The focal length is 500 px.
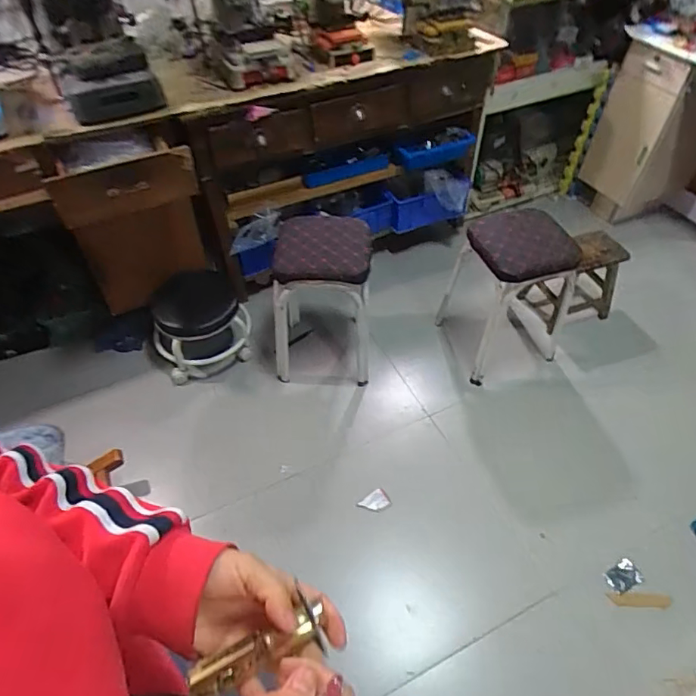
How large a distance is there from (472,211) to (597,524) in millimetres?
1445

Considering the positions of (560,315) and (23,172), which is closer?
(23,172)

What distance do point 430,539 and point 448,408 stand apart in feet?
1.414

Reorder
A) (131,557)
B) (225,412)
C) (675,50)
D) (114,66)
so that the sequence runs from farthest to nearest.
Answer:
(675,50) → (225,412) → (114,66) → (131,557)

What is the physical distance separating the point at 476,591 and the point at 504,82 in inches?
69.83

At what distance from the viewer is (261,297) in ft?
6.745

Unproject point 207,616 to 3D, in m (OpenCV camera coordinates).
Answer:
(-0.095, 0.182, 0.340)

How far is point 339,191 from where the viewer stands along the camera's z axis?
1817 millimetres

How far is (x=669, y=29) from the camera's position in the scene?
5.967 ft

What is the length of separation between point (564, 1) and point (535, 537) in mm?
1835

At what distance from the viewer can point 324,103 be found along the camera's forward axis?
1.471 metres

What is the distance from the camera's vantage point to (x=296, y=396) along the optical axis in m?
1.611

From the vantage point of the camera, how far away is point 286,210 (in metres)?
1.696

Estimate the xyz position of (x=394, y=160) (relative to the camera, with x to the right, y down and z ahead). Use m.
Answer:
(0.167, -0.676, 1.798)

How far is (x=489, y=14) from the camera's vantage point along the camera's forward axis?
1.657 meters

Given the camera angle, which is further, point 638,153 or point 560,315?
point 638,153

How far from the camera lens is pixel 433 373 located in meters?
1.705

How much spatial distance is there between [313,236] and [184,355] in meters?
0.568

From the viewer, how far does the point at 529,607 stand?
4.046ft

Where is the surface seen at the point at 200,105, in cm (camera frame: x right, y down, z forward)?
(-37.2, -61.4, 126.6)

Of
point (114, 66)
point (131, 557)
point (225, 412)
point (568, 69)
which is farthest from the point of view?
point (568, 69)

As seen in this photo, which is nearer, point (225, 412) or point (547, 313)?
point (225, 412)

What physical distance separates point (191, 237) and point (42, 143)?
42.5cm
